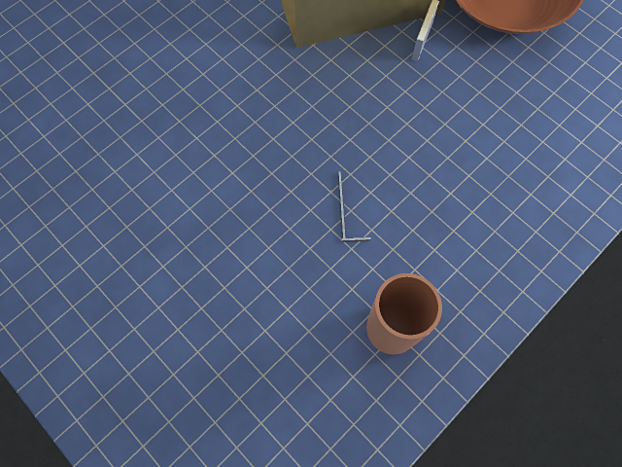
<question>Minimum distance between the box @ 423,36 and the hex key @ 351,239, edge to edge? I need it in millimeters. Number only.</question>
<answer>169</answer>
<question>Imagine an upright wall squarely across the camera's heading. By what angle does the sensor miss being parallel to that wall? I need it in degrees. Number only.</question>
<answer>69</answer>
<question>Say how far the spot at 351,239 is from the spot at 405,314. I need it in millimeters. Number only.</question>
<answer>92</answer>
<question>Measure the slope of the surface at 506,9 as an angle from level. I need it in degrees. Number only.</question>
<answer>0</answer>
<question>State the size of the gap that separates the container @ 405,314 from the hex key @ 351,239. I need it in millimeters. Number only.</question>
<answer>66</answer>
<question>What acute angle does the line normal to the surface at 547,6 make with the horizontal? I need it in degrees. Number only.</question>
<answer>61</answer>
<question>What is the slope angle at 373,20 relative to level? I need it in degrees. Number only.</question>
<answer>90</answer>
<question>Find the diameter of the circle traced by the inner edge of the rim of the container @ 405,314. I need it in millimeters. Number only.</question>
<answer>47</answer>
